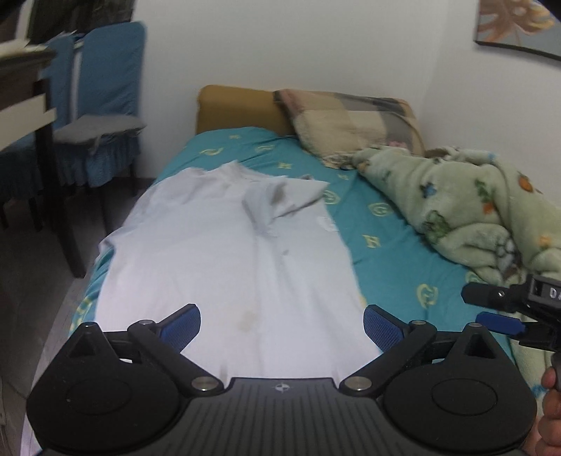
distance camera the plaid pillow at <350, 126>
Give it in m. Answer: 0.940 metres.
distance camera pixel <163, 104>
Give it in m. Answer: 1.051 metres.
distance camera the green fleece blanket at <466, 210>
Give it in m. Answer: 0.499 metres.
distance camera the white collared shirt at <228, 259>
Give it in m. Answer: 0.384 metres.
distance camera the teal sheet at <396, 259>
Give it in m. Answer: 0.506 metres.
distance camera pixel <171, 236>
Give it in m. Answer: 0.401 metres.
